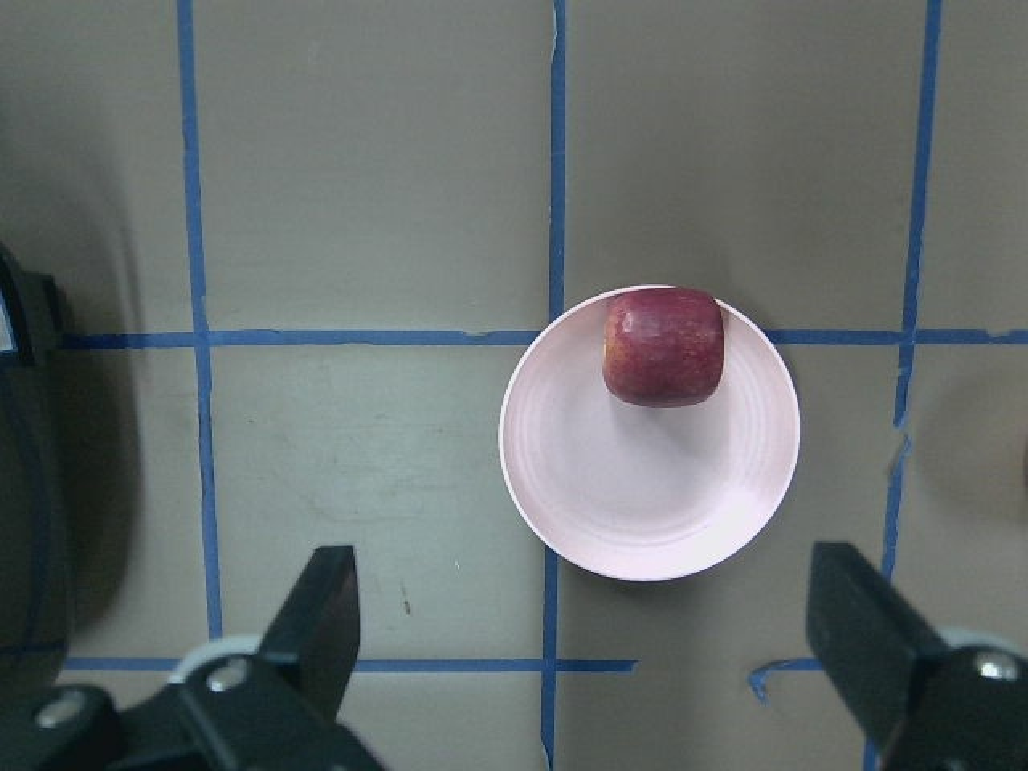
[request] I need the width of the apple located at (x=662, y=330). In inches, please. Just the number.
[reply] 2.7
